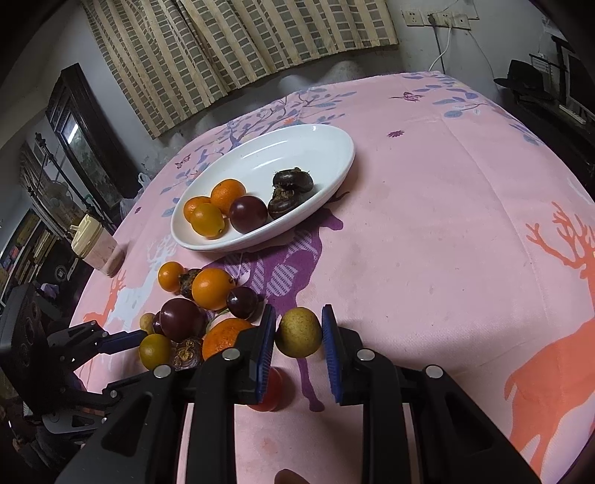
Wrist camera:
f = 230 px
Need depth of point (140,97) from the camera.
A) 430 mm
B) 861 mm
B
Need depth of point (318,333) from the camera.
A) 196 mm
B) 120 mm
B
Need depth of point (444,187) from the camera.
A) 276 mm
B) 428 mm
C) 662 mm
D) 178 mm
D
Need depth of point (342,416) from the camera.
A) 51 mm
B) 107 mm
B
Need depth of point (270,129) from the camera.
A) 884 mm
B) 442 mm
B
